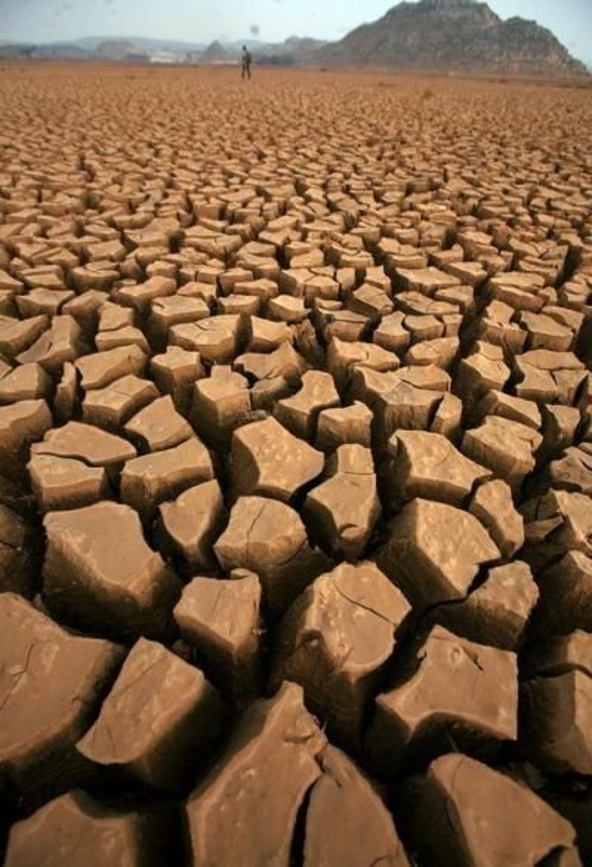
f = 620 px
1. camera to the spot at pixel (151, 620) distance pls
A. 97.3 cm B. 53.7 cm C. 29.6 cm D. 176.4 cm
A
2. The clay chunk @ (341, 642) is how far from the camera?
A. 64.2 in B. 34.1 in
B
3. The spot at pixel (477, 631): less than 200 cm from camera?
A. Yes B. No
A
